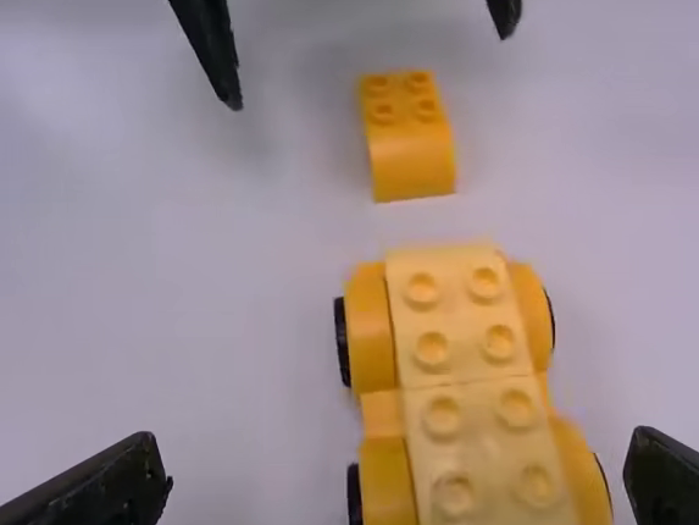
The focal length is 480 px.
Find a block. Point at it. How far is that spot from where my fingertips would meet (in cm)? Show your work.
Where the fingertips would meet: pixel (395, 458), depth ≈ 9.5 cm
Block: pixel (409, 136), depth ≈ 17.5 cm
Ahead = object depth - fingertip depth = 17.5 - 9.5 = 8.0 cm
Right of the fingertips ≈ 0.6 cm
Down from the fingertips ≈ -8.8 cm
Distance = √(ahead² + right² + down²) = √(8.0² + 0.6² + (-8.8)²) = 11.9 cm
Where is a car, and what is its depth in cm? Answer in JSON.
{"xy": [470, 401], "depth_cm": 10.8}
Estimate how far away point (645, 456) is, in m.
0.087
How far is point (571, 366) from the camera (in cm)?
15.5
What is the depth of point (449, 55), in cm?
23.1
